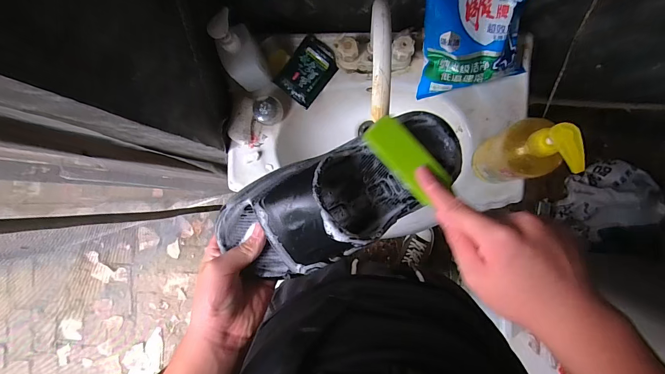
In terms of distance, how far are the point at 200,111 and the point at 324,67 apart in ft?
0.841

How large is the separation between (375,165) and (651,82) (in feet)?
3.170

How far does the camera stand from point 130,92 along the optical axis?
41.8 cm

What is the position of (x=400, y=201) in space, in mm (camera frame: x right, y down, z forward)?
(77, 16, 380)

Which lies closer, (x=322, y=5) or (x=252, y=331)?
(x=252, y=331)

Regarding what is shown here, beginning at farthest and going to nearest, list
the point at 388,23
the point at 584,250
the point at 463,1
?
1. the point at 584,250
2. the point at 463,1
3. the point at 388,23

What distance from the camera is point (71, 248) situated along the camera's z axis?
151.0cm

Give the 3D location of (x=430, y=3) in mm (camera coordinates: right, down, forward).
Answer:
(152, -285, 519)

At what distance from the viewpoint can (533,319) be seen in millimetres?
273

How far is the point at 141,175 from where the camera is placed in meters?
0.677

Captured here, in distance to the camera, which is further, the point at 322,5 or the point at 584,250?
the point at 584,250

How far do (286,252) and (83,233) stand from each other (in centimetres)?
157.8

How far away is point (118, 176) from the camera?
612 mm

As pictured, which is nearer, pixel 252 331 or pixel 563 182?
pixel 252 331

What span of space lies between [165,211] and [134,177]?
14.1 centimetres

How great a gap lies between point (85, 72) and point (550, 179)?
1.430 meters

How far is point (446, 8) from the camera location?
0.517 meters

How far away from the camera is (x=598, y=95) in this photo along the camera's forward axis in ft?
3.009

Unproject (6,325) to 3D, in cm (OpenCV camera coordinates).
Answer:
(-147.6, 62.7, 151.4)

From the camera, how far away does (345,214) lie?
15.14 inches

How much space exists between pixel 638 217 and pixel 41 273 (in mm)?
2408

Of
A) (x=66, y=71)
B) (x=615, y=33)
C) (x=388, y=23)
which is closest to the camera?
(x=66, y=71)

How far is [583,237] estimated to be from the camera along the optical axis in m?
1.258
